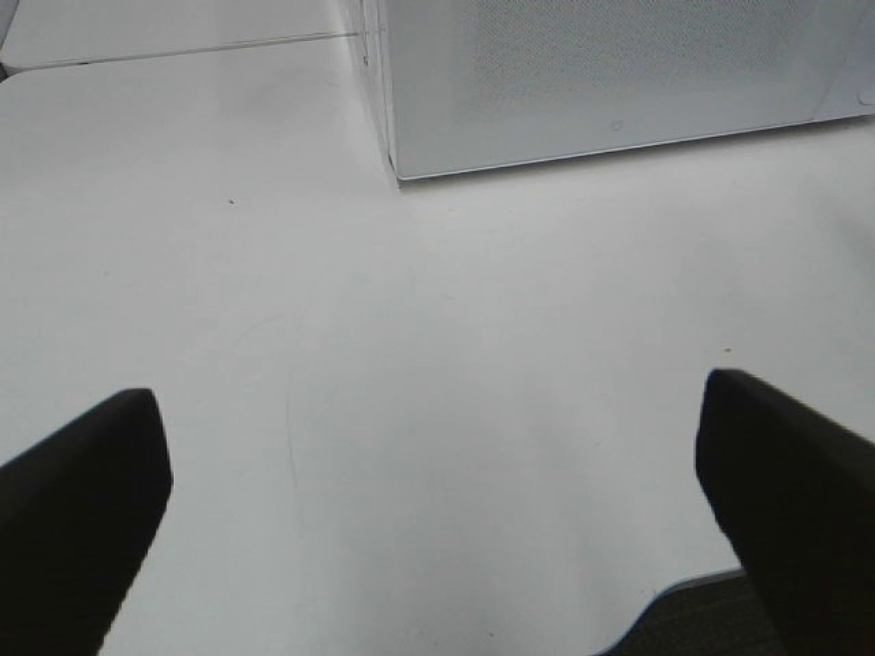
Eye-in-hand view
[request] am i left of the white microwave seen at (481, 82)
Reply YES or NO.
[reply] YES.
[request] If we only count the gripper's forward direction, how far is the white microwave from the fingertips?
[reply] 412 mm or so.
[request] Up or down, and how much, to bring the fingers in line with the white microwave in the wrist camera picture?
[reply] 44 mm up in the wrist view.
